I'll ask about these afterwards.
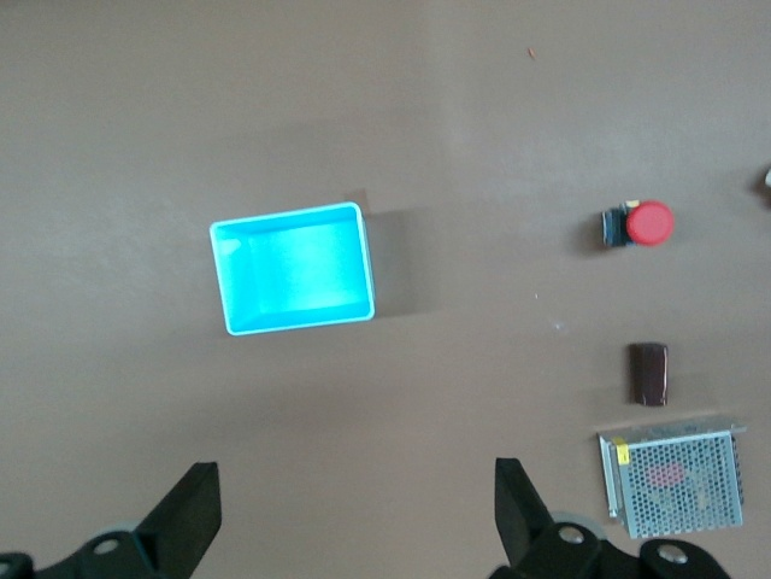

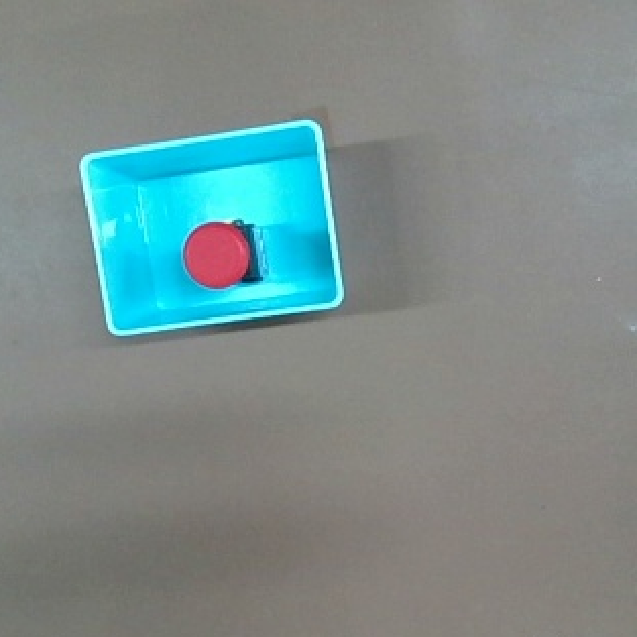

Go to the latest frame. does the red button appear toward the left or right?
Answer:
Left.
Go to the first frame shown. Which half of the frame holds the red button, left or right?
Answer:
Right.
